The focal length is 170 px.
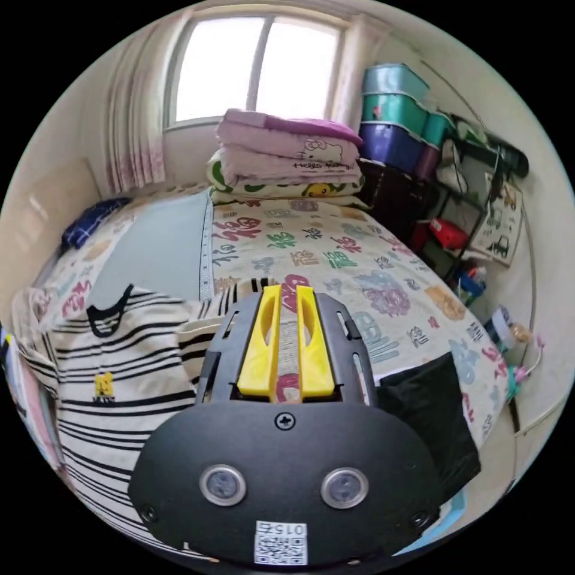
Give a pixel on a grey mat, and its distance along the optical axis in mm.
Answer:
(156, 251), 639 mm

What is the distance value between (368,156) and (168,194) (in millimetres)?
2160

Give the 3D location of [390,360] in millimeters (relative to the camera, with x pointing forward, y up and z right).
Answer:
(428, -203, 310)

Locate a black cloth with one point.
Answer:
(431,407)

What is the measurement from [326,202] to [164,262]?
119.0 cm

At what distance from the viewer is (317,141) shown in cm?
85.8

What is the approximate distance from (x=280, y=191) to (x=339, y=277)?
83.5cm

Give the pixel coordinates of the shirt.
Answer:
[120, 359]

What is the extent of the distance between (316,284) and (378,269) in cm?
36.2

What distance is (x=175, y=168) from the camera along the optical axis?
4.211 feet

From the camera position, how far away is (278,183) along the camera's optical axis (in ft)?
3.374

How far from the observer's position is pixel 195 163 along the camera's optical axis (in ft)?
4.382

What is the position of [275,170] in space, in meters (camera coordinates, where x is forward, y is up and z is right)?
(0.942, 0.808, -0.082)

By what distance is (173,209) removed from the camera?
3.249ft

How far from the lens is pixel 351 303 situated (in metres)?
0.568

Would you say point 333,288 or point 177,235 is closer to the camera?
point 333,288

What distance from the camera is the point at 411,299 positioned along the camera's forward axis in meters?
0.619

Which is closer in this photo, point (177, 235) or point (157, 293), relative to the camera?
point (157, 293)

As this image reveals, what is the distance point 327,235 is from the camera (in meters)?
0.889

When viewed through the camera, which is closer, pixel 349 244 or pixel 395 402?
pixel 395 402
